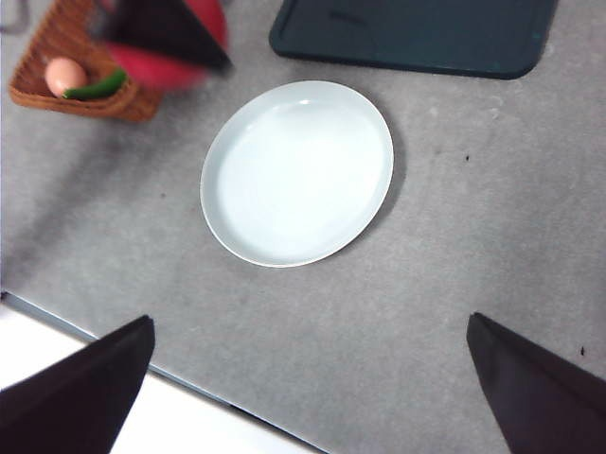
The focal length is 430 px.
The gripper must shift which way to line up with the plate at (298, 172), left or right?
Pretty sure it's left.

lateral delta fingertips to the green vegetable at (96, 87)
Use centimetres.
Something like 23.1 centimetres left.

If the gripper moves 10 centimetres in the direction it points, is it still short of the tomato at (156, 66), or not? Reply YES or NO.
YES

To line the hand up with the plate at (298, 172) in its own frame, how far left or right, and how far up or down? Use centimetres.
The alignment correction needed for the plate at (298, 172) in the gripper's frame is 1.1 centimetres left and 2.6 centimetres down.

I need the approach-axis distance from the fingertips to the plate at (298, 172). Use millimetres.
Close to 288 millimetres.

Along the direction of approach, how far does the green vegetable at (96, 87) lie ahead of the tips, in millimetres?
Still 382 millimetres.

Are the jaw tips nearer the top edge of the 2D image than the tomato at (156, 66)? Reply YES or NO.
NO.

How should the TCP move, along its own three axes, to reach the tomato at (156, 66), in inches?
Shift 3.8 inches left, 2.7 inches up and 7.2 inches forward.

